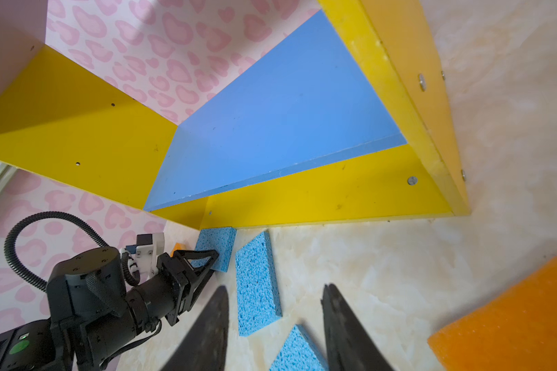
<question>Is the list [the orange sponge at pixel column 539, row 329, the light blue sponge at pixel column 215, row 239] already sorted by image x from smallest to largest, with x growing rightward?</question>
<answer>No</answer>
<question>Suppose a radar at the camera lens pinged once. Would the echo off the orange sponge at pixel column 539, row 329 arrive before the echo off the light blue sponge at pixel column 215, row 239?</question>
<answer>Yes</answer>
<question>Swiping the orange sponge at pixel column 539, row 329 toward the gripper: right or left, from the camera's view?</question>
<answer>Left</answer>
